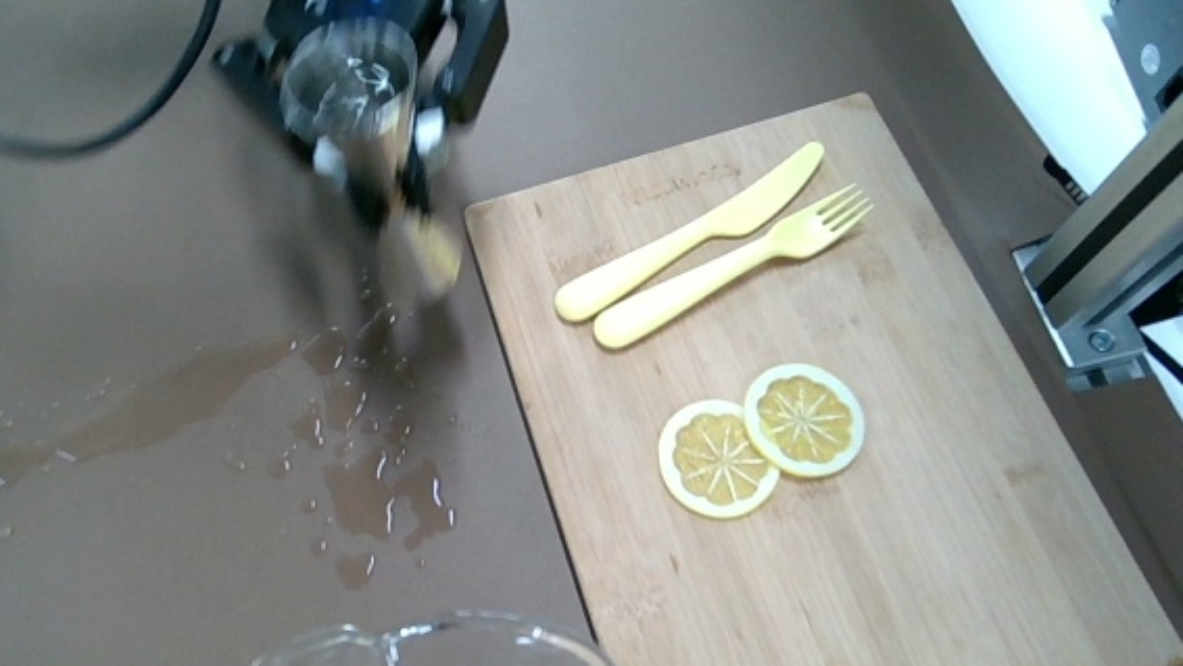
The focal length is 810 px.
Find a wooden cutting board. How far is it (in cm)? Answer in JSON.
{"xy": [891, 566], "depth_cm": 36.3}
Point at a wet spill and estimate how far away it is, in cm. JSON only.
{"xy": [361, 431], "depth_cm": 42.8}
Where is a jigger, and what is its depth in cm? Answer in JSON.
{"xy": [355, 82], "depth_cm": 30.3}
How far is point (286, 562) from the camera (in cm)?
40.7
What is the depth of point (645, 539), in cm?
37.6
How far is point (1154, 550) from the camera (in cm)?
37.1
